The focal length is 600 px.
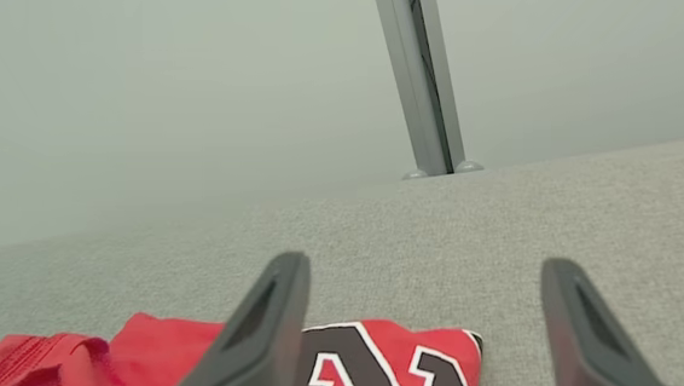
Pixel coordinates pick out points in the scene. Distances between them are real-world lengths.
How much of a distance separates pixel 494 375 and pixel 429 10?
20.43 inches

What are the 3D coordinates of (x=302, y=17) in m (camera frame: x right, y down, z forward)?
(-0.042, -0.200, 0.706)

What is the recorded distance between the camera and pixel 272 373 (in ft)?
0.28

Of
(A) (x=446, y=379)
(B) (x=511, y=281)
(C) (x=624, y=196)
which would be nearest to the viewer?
(A) (x=446, y=379)

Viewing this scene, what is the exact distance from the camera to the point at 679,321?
0.761 ft

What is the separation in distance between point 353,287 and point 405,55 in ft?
1.43

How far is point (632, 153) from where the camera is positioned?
0.41 m

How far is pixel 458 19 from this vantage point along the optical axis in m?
0.67

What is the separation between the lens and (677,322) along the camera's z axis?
231mm

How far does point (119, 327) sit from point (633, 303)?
0.28 metres

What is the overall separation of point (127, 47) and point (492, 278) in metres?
0.63

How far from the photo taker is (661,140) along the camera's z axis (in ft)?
2.16

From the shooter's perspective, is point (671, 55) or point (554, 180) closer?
point (554, 180)

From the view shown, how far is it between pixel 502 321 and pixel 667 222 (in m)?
0.12

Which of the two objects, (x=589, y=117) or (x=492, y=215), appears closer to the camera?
(x=492, y=215)

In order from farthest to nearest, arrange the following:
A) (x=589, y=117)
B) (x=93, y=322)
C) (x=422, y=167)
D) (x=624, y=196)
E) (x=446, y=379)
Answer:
(x=422, y=167)
(x=589, y=117)
(x=93, y=322)
(x=624, y=196)
(x=446, y=379)

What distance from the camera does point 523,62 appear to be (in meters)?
0.67

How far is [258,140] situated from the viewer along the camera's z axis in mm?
795

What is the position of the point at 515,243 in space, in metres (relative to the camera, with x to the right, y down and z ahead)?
(0.097, 0.028, 0.321)

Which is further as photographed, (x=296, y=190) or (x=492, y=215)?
(x=296, y=190)

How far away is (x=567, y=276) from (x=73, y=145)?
87.7 cm

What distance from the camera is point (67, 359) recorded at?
0.25 m

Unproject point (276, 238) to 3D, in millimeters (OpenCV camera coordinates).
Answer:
(-44, 32, 416)
